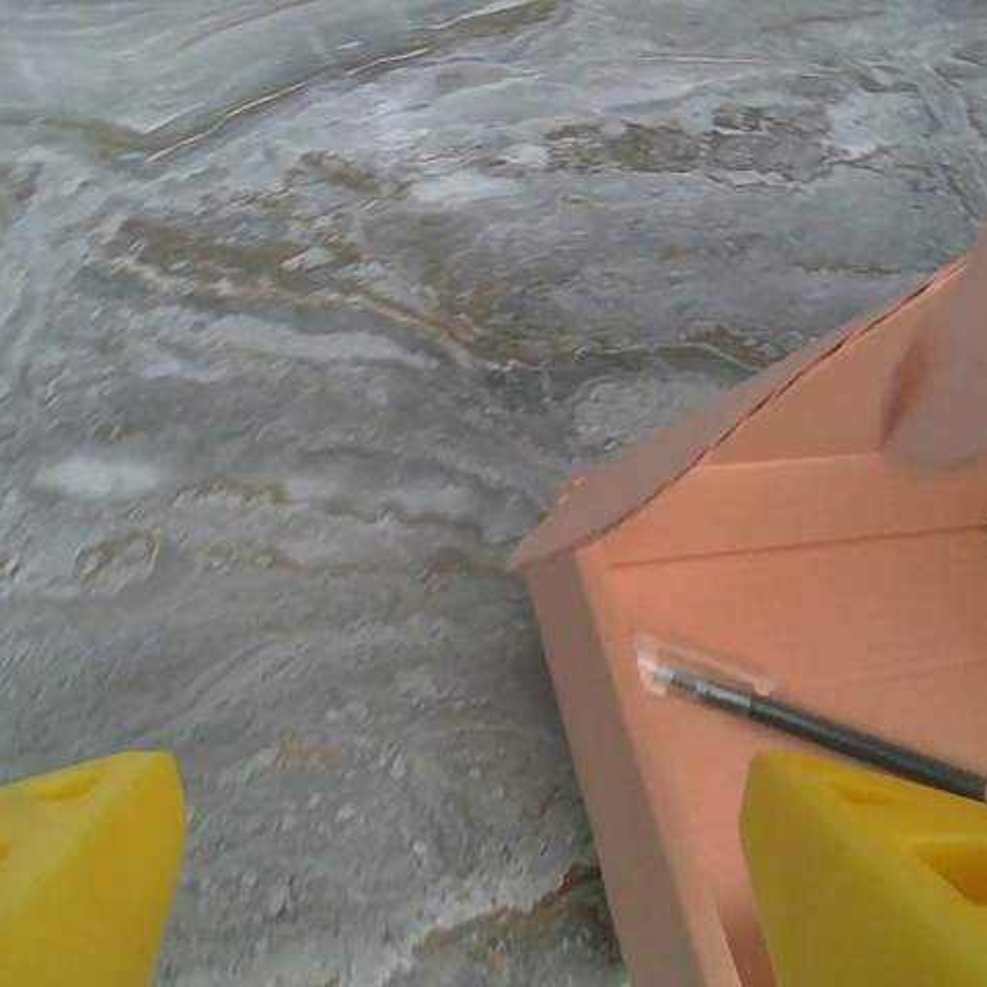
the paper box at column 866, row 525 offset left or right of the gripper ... 4.3 in to the right
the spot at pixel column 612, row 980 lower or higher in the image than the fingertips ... lower
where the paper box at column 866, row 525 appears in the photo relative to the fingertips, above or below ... above
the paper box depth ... 8.6 in
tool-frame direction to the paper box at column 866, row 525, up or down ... down
